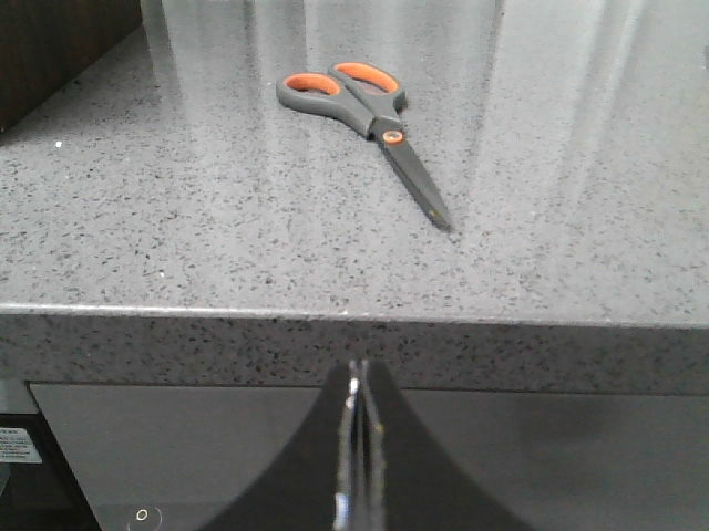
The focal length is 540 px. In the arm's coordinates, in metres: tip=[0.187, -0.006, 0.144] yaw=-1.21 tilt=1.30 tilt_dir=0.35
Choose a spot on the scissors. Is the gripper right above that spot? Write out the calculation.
Scissors: at (336, 94)
Spot straight below the gripper: (362, 505)
Error right in the image ≈ -0.009 m
Error up in the image ≈ 0.258 m
Image right, in the arm's axes = (cos(yaw), sin(yaw)) = (cos(-1.21), sin(-1.21)) = (0.353, -0.936)
Image up, in the arm's axes = (-sin(yaw), cos(yaw)) = (0.936, 0.353)
Move = error right * image right + error up * image up = -0.009 * (0.353, -0.936) + 0.258 * (0.936, 0.353) = (0.238, 0.099) m
Target = tip + move = (0.187, -0.006) + (0.238, 0.099) = (0.425, 0.093) m
Distance to move = sqrt(0.238^2 + 0.099^2) = 0.258 m
Lined up (within 0.02 m)? 0.258 >= 0.02, so no
